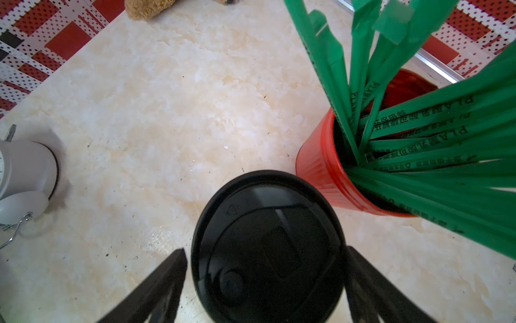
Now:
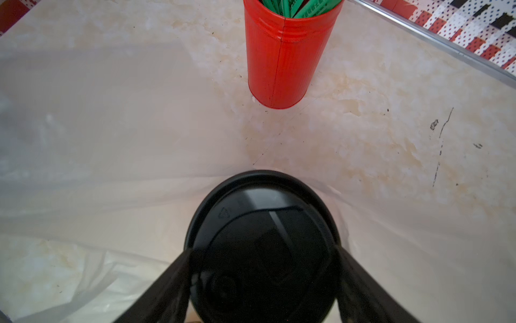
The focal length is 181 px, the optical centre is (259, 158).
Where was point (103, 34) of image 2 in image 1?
[152, 80]
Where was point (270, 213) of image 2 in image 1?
moved
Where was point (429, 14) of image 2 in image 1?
out of view
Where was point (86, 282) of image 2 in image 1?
out of view
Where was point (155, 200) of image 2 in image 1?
hidden
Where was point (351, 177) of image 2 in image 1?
hidden
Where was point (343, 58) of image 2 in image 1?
hidden
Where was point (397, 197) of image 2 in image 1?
out of view
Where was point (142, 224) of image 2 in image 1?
hidden
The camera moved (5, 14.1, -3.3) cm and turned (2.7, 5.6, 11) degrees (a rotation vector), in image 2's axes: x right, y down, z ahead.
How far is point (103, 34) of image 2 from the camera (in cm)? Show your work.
Match in image 1: (152, 80)
Lens distortion: small, but non-square pixels can throw off triangulation
Depth by eye: about 32.9 cm
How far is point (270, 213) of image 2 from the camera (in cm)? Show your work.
Match in image 1: it moved, so can't triangulate
Depth by eye: about 9.9 cm
